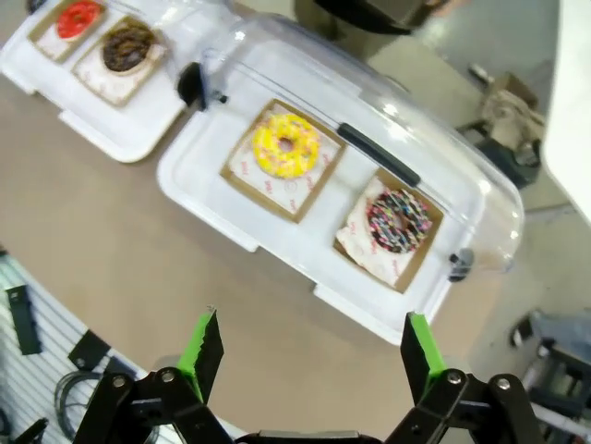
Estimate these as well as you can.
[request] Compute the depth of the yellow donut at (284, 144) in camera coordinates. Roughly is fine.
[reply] 47 cm
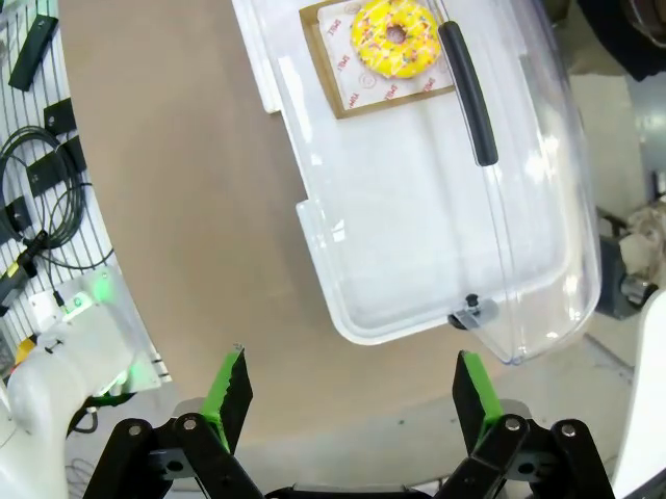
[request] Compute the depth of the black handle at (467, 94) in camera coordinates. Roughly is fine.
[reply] 20 cm
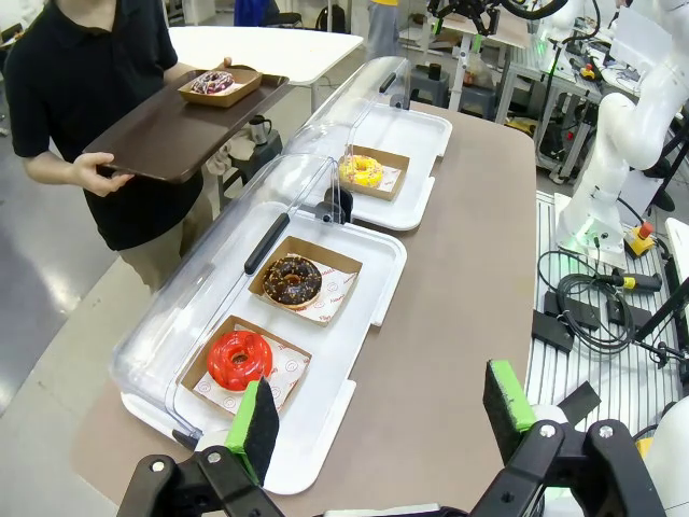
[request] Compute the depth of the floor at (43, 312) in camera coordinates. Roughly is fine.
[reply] 153 cm
